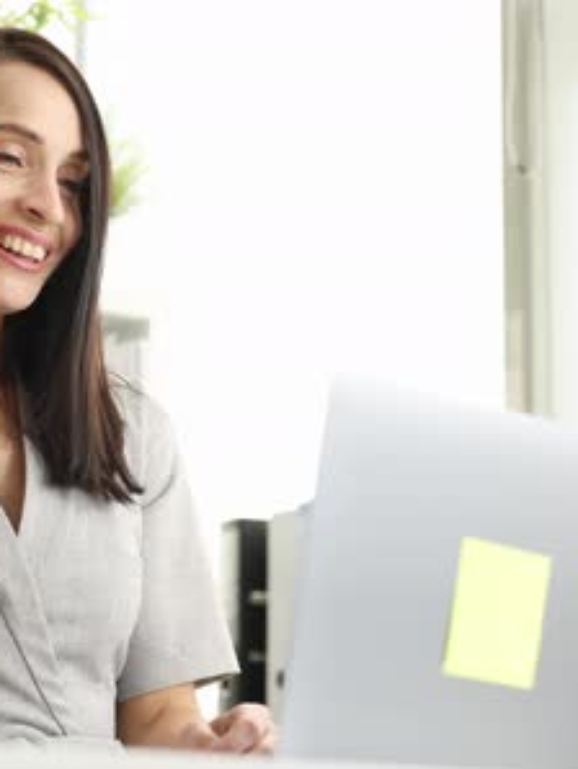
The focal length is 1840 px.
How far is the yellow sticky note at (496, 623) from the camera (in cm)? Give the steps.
Edge pixels: (508, 544), (486, 684)
Actual span ≈ 9.7 cm
Apparent span = sqrt((508 - 486)^2 + (684 - 544)^2) = 142 px
Distance = focal length * actual span / apparent span = 1840 * 9.7 / 142 = 125.7 cm
